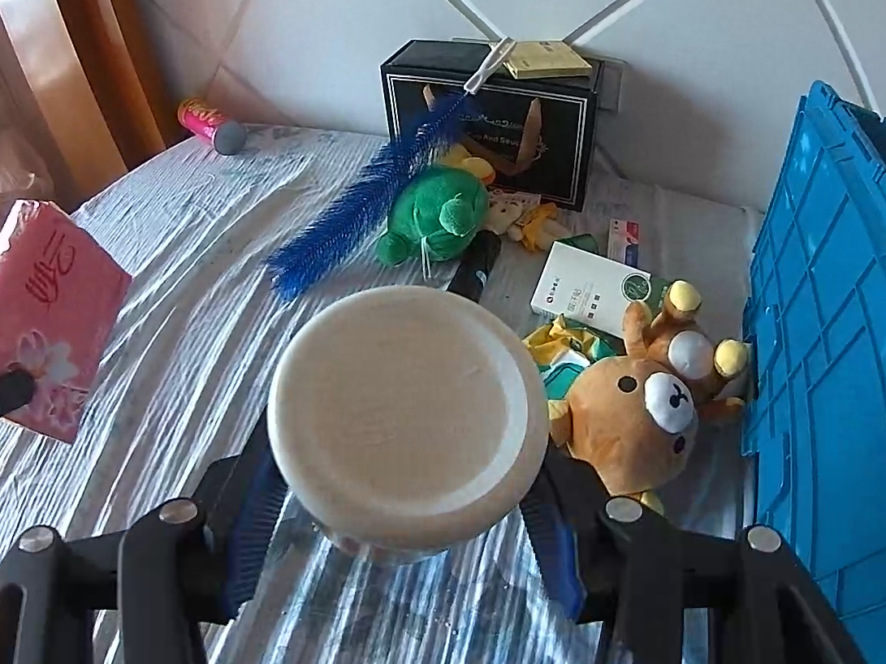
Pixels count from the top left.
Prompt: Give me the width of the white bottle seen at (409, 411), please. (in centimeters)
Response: 5.0 centimeters

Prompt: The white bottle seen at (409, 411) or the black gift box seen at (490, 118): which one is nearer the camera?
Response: The white bottle

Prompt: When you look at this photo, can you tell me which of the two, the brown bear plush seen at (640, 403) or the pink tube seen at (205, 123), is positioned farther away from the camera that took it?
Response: The pink tube

